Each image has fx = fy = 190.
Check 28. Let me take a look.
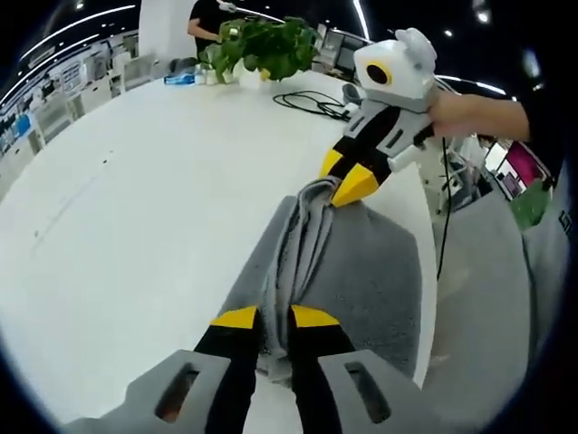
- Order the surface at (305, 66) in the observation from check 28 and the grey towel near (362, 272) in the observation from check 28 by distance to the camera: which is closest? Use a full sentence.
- The grey towel near (362, 272) in the observation from check 28 is nearer.
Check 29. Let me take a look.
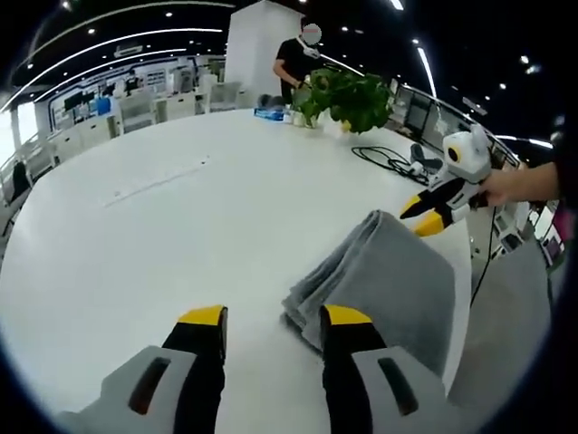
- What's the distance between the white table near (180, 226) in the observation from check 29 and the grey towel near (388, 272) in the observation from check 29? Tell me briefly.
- Roughly 26.6 centimeters.
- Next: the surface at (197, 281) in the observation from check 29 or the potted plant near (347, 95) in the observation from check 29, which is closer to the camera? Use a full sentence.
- The surface at (197, 281) in the observation from check 29 is closer to the camera.
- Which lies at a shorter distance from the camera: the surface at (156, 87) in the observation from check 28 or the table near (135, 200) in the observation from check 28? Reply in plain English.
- The table near (135, 200) in the observation from check 28, by the look of it.
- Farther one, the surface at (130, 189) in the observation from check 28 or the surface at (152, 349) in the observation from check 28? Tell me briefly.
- Farther: the surface at (130, 189) in the observation from check 28
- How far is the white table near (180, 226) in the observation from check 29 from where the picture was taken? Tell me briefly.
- About 23.5 centimeters.
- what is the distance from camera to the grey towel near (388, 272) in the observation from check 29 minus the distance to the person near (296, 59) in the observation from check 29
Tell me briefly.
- Depth difference is -97.7 centimeters.
